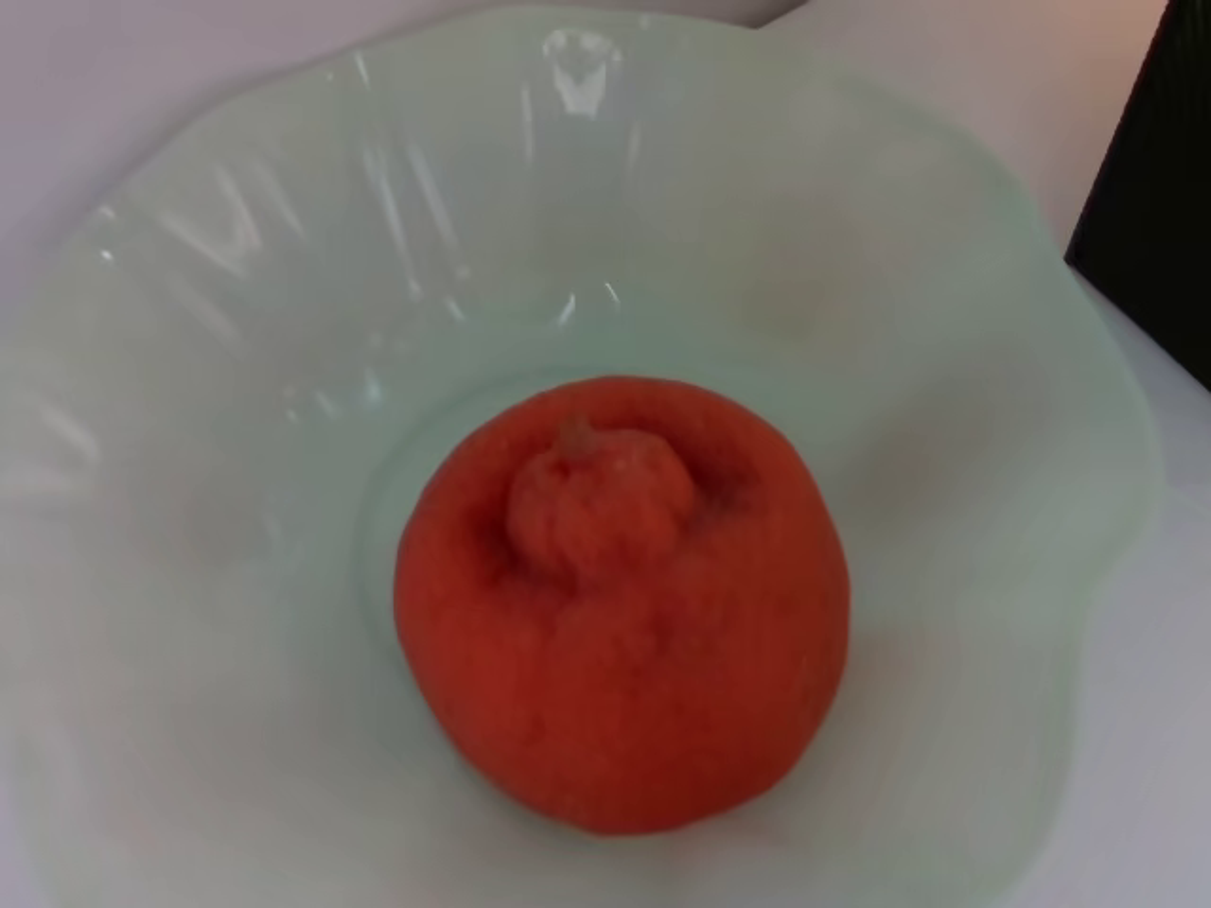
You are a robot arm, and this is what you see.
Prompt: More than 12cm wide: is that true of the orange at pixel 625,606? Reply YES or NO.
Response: NO

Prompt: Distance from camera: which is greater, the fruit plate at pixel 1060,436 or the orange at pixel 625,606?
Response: fruit plate

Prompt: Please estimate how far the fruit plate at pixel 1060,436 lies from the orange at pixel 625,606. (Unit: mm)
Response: 90

